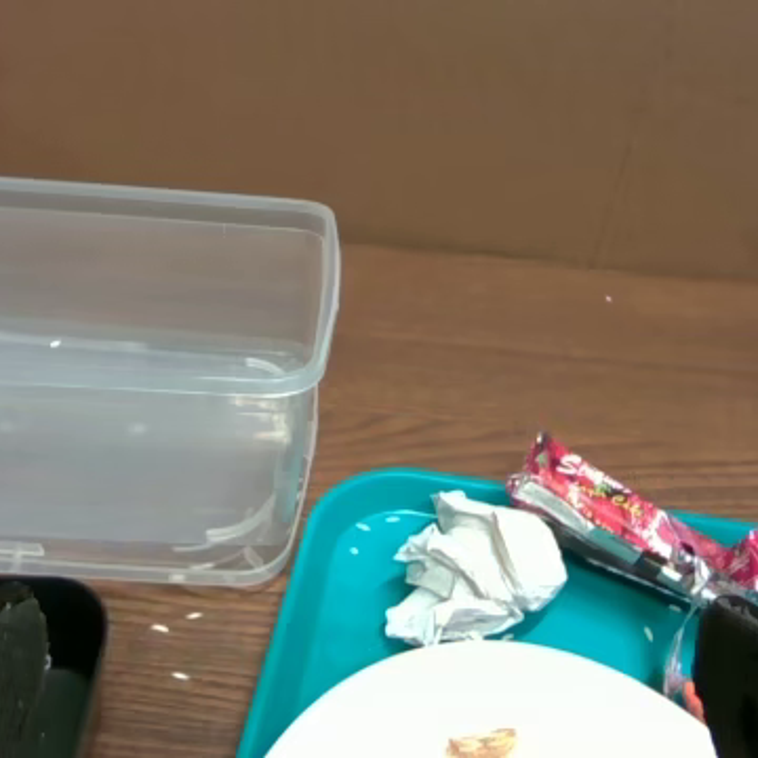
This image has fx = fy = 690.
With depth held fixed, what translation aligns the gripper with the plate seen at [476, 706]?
3.8 cm to the right, 14.0 cm down
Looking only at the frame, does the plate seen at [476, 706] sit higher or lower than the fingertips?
lower
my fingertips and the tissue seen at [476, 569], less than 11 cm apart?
no
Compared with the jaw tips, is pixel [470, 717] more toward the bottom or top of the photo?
bottom
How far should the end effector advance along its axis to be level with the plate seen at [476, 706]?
9.7 cm
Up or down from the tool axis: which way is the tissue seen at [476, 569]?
down
